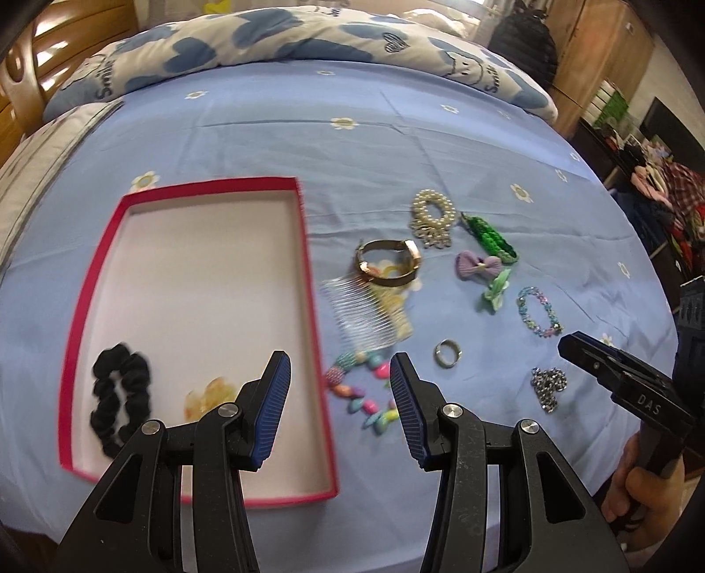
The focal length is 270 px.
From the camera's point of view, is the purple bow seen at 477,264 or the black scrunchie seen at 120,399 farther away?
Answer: the purple bow
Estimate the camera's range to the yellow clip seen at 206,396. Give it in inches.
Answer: 5.8 inches
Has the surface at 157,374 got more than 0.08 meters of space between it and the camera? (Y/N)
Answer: Y
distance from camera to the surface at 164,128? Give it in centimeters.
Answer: 33.9 centimeters
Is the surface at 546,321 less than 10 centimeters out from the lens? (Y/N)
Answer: N
